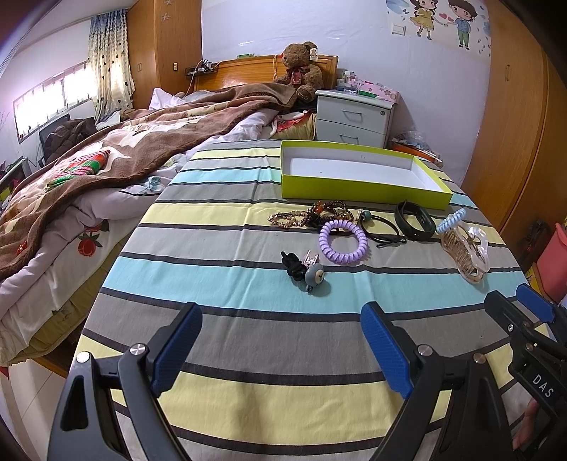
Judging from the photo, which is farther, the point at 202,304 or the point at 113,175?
the point at 113,175

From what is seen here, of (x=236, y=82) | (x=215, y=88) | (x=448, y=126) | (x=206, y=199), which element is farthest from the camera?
(x=215, y=88)

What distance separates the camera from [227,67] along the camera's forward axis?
4.768ft

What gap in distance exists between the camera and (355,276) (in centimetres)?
19.6

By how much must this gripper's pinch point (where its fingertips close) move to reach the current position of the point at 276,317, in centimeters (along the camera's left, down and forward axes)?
(0.3, 2.3, 3.5)

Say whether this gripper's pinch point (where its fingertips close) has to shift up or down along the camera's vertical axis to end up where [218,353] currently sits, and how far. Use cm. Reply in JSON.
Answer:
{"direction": "down", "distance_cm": 4.5}

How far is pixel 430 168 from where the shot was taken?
0.41m

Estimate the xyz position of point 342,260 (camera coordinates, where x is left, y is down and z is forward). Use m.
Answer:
(-0.061, 0.016, 0.205)

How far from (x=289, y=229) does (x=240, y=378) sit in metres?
0.16

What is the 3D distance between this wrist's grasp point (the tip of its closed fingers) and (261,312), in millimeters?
45

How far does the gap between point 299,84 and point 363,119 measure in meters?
0.46

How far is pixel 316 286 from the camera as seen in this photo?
0.19 metres

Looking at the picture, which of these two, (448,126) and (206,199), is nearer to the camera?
(206,199)

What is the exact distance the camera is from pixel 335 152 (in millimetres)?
378

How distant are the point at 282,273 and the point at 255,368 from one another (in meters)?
0.09

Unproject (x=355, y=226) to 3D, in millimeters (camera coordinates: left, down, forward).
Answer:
(-81, -19, 227)

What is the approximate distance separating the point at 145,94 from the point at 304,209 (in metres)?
2.49

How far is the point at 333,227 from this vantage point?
234mm

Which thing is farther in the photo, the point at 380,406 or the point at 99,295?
the point at 99,295

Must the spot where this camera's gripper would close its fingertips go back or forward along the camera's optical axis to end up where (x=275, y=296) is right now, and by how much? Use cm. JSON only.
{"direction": "forward", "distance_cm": 4.9}

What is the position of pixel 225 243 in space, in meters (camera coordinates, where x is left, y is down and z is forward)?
(0.058, -0.001, 0.224)

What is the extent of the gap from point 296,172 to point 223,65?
6.426ft

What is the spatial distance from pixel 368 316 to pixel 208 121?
104.9cm

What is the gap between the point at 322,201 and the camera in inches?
10.56

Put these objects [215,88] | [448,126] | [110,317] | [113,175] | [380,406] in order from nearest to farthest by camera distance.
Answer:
[380,406] → [110,317] → [113,175] → [448,126] → [215,88]

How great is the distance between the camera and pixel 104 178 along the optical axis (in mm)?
389

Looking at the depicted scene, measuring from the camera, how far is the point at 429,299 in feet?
0.57
